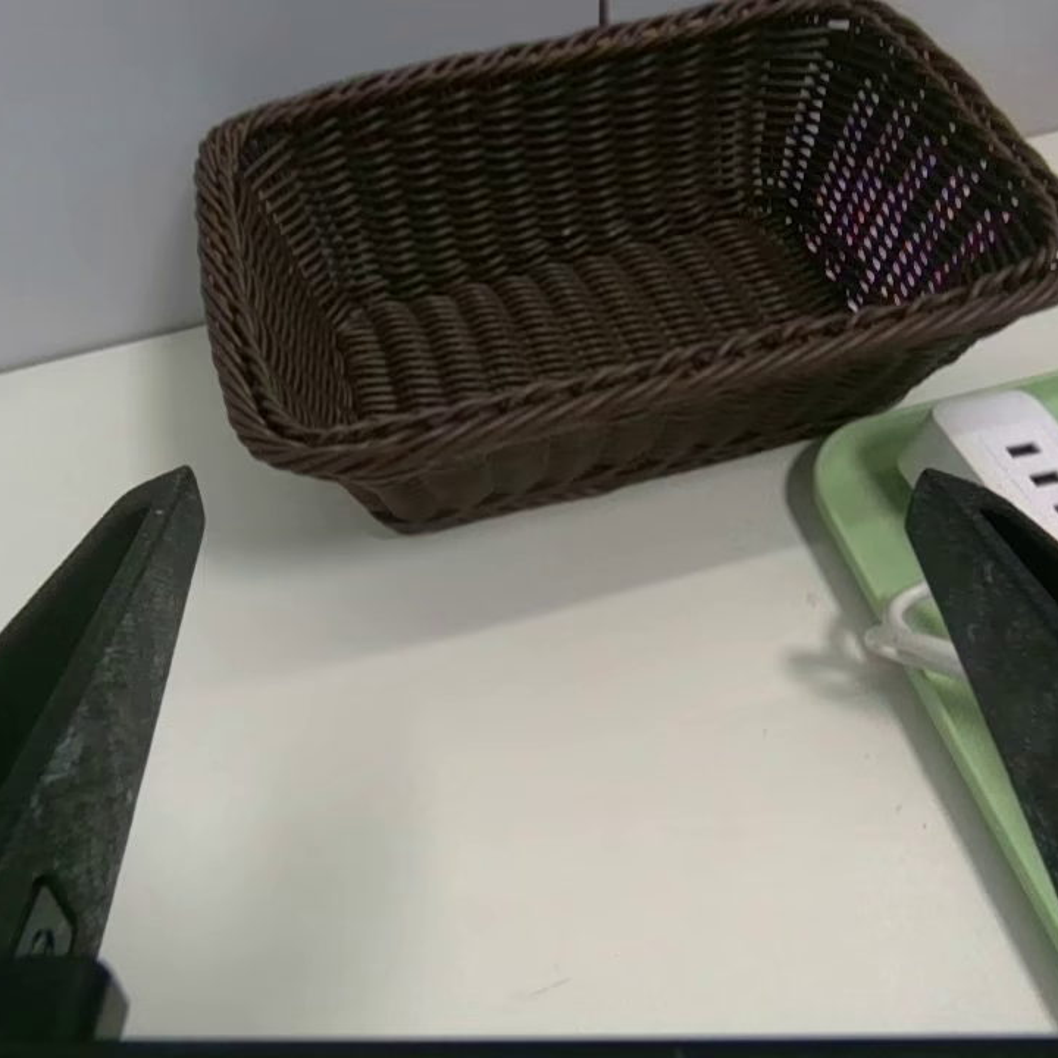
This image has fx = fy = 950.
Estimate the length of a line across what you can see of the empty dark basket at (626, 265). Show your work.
True size ~ 29.9 cm
Edge pixels: (211, 351), (1035, 150)
Size in pixels = sqrt((1035 - 211)**2 + (351 - 150)**2) = 848 px
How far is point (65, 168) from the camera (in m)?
0.400
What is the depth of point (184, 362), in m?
0.465
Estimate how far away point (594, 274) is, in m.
0.454
